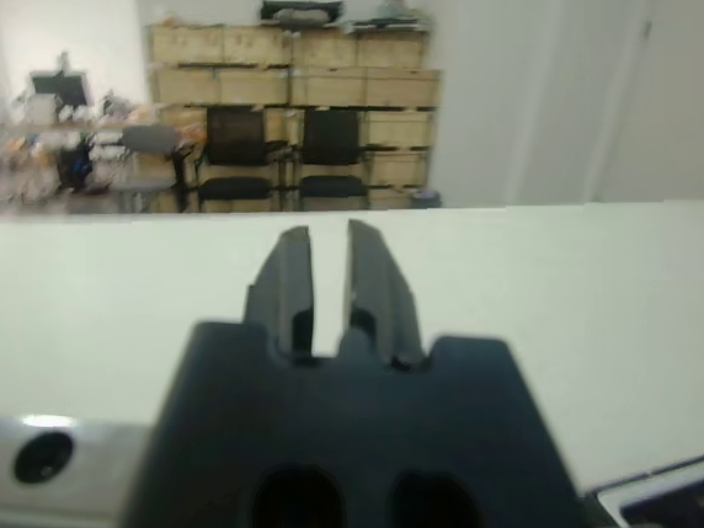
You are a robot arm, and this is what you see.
**Question:** Length of the box @ (x=393, y=88) (longest side) (feet)?
**Answer:** 1.6

